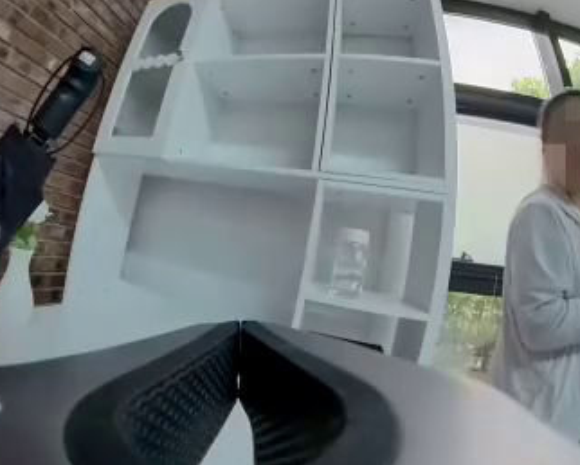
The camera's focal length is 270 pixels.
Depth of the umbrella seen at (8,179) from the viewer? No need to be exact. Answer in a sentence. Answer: Measured from the camera, the umbrella seen at (8,179) is 16 cm away.
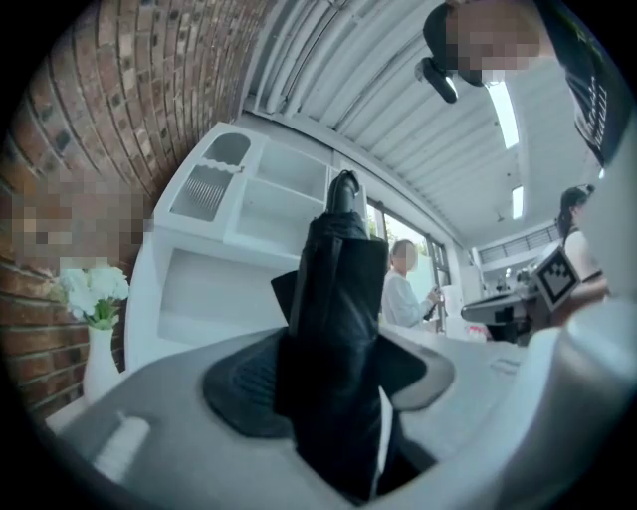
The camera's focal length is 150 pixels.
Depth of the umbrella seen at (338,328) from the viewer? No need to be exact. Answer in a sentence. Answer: Measured from the camera, the umbrella seen at (338,328) is 8 cm away.
